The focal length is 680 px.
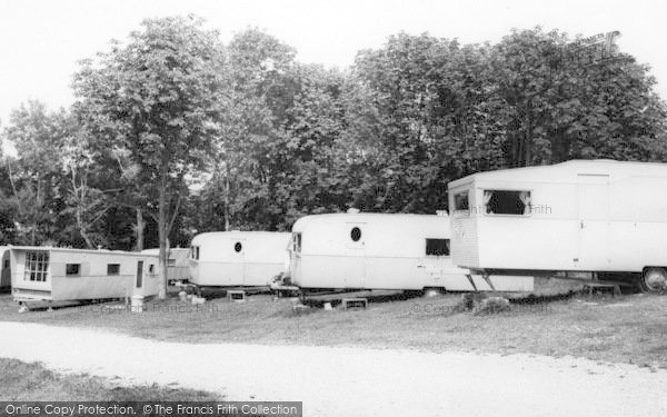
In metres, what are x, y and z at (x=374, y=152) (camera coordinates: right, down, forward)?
(1.98, -2.72, 33.41)

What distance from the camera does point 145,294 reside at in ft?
98.9

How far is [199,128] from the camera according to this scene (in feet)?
103

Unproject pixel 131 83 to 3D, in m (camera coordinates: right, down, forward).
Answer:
(-8.64, -5.33, 29.28)

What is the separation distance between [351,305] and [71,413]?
1367 cm

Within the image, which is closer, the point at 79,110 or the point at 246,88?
the point at 79,110

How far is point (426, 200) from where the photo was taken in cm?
3219

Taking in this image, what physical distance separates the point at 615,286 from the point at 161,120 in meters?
20.4

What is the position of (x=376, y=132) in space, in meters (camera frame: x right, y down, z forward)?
(2.09, -3.68, 33.31)

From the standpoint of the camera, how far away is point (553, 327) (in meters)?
13.4

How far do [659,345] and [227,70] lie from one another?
30.3 m

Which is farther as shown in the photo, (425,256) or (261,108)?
(261,108)

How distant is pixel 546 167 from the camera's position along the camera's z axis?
17.7 m

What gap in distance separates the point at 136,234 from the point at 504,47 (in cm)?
3407

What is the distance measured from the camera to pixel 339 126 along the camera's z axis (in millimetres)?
37219

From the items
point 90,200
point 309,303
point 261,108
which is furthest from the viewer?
point 90,200

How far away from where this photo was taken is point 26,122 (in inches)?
2005

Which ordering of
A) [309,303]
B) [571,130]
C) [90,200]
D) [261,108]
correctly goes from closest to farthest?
[309,303], [571,130], [261,108], [90,200]

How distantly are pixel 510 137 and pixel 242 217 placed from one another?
15395mm

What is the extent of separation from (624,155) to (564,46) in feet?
18.1

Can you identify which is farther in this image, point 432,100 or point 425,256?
point 432,100

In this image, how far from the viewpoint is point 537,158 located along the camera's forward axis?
1258 inches

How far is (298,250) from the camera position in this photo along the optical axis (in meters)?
23.1
